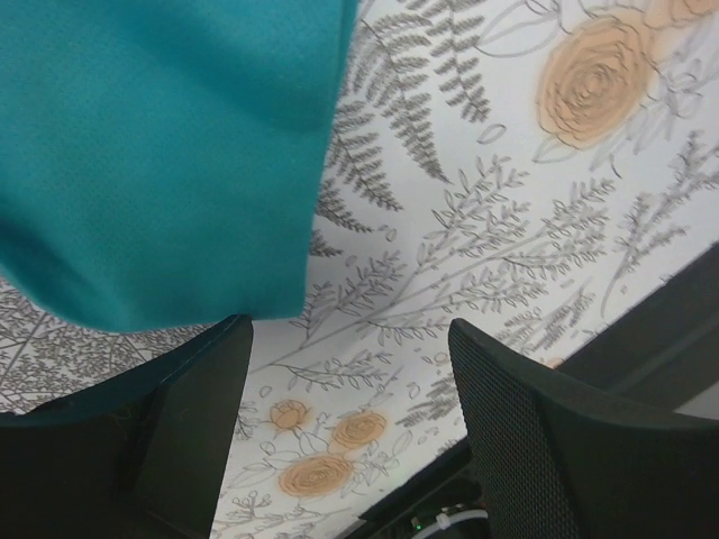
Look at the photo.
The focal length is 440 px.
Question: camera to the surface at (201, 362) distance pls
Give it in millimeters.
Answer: 103 millimeters

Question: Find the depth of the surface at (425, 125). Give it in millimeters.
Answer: 134 millimeters

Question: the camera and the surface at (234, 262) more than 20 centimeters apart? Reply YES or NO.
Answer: NO

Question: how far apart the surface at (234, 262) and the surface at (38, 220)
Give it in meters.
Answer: 0.054 meters

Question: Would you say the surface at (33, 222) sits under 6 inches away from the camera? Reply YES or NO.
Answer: YES

